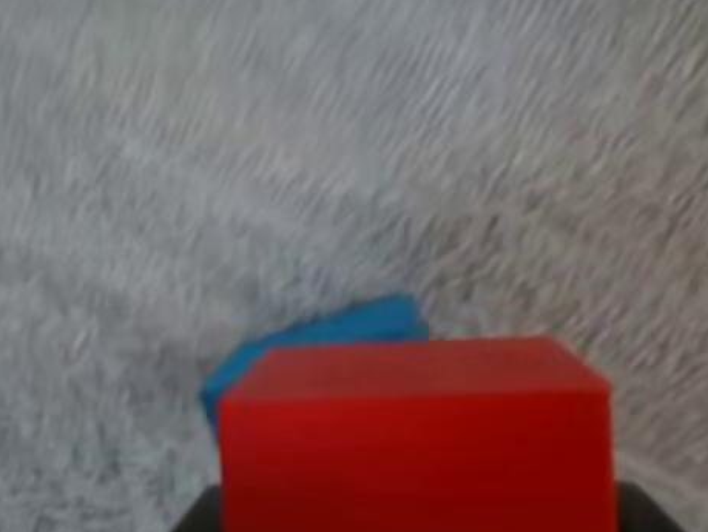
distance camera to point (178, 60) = 28 cm.
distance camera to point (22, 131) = 29 cm.
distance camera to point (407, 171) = 30 cm.
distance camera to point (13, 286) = 30 cm.
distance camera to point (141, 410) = 31 cm.
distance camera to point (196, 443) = 31 cm.
